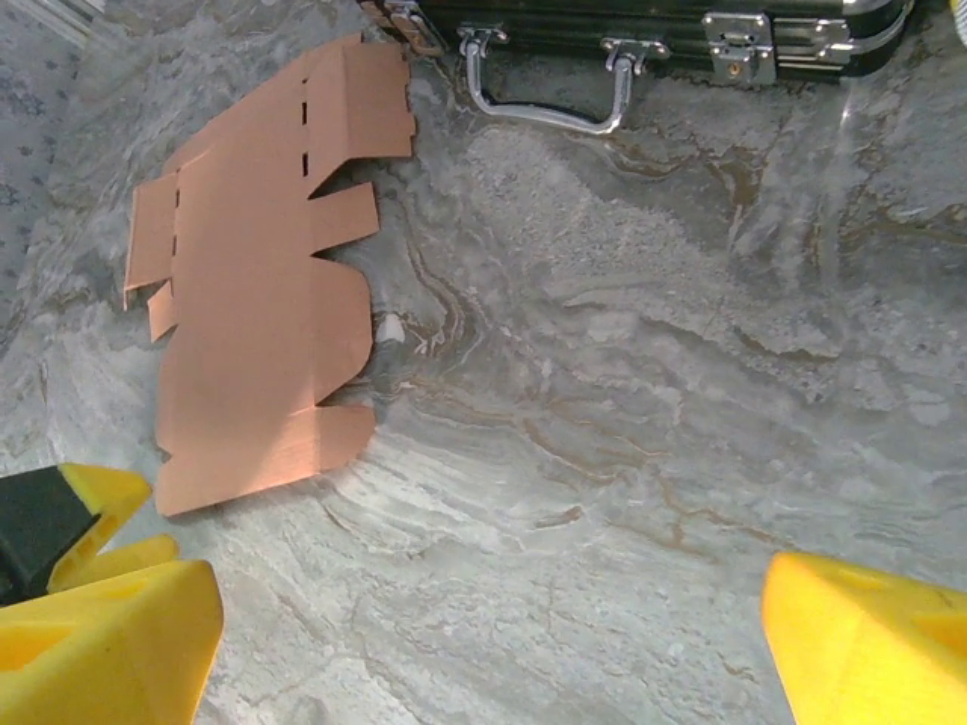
TCP to the salmon cardboard located at (269, 323) along tool axis = 30.4 centimeters
